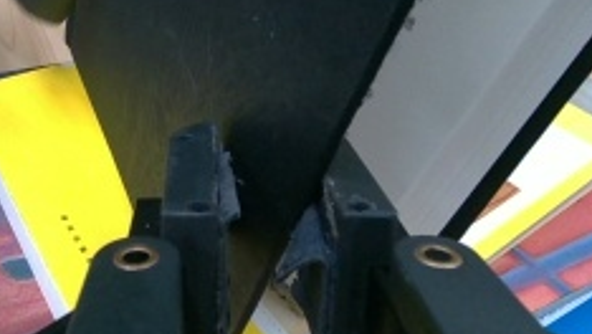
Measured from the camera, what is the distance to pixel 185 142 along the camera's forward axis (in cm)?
9.0

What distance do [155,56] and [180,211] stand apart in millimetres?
78

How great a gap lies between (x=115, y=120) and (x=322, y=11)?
0.11 metres

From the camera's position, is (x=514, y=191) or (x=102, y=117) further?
(x=514, y=191)

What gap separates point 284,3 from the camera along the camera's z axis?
0.265 feet

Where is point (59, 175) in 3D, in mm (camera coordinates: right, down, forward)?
(-74, 3, 164)

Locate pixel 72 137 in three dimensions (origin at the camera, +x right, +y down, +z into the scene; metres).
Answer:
(-0.075, -0.010, 0.175)

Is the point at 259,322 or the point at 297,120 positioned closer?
the point at 297,120

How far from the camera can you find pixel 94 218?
15.7 centimetres

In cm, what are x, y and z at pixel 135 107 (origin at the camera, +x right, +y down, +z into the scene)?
(-4.8, -1.8, 15.7)

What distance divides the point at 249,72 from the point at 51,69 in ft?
0.44

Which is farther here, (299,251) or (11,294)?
(11,294)

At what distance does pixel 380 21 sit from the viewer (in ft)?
0.22

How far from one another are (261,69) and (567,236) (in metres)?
0.18

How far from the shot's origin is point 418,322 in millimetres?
65

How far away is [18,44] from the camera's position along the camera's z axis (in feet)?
0.94

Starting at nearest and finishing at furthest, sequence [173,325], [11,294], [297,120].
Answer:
[173,325], [297,120], [11,294]

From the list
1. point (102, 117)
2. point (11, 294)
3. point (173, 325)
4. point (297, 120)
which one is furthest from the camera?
point (102, 117)

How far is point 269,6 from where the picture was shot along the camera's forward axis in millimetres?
84

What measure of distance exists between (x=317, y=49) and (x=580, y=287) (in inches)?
6.74

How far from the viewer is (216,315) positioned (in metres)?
0.08

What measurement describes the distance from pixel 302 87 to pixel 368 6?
16mm

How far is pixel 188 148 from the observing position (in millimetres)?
88
